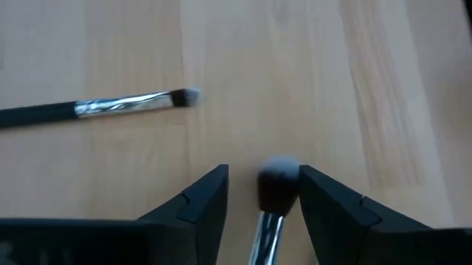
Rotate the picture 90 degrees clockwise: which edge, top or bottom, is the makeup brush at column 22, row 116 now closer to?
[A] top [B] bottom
[A] top
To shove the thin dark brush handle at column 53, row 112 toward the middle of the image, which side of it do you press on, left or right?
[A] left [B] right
[A] left
